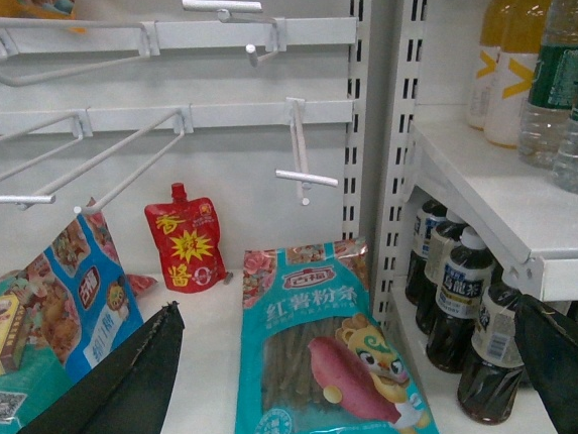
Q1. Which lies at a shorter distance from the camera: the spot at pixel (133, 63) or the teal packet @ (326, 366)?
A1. the teal packet @ (326, 366)

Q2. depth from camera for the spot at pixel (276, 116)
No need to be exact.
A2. About 22 inches.

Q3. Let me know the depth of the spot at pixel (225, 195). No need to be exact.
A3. That's 25 inches.

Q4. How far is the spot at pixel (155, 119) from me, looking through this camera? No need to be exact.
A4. Around 21 inches.

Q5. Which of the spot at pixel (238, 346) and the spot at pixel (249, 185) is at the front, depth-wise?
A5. Closer: the spot at pixel (238, 346)

